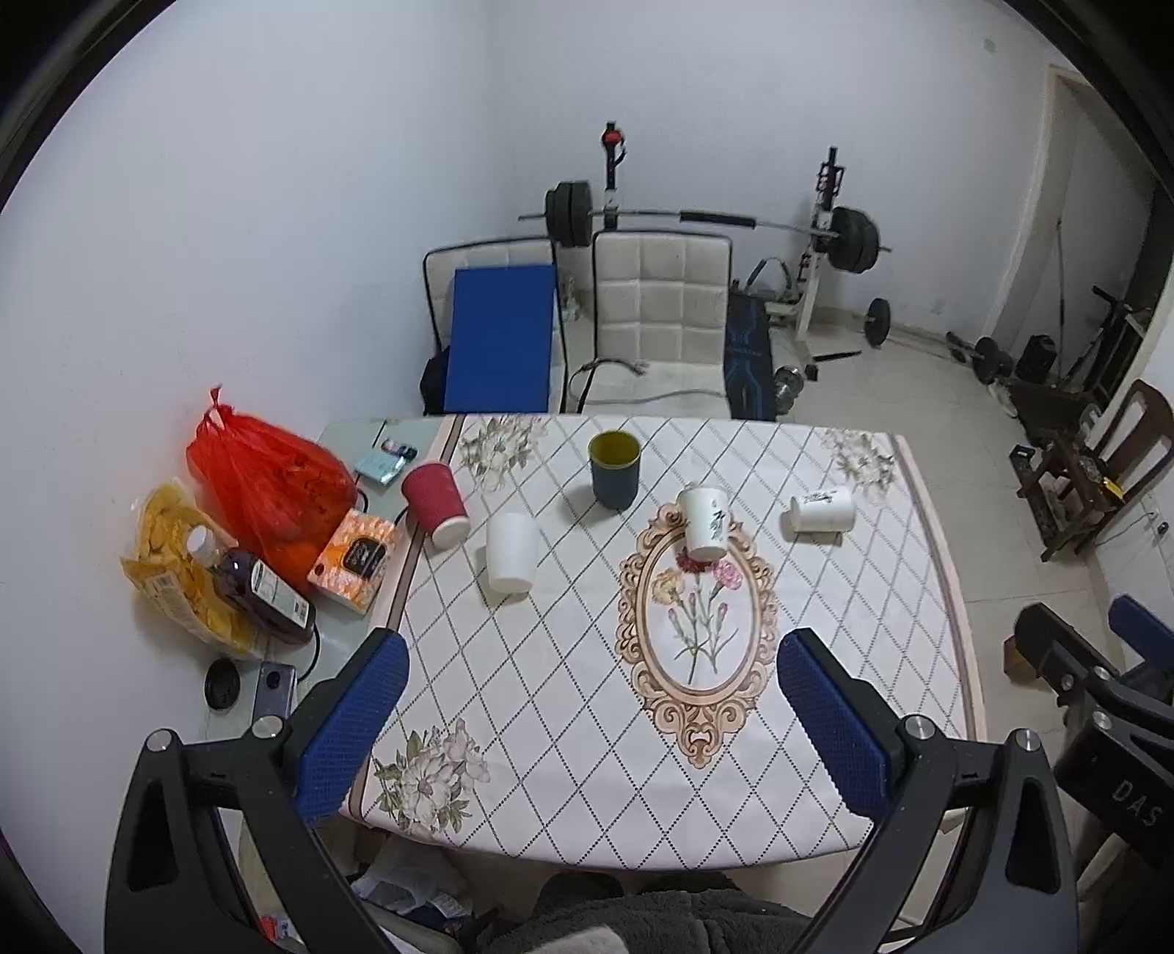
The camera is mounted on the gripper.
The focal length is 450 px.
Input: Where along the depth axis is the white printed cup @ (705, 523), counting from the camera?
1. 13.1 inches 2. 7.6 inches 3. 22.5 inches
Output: 3. 22.5 inches
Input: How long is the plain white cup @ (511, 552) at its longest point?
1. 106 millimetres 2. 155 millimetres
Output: 1. 106 millimetres
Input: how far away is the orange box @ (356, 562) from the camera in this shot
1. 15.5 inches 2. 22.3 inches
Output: 2. 22.3 inches
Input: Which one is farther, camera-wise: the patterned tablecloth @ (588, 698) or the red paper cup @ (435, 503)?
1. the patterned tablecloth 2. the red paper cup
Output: 2. the red paper cup
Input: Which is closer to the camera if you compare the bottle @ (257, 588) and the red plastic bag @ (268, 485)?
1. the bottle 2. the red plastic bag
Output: 1. the bottle
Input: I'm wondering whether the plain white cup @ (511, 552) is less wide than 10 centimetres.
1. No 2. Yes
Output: 2. Yes
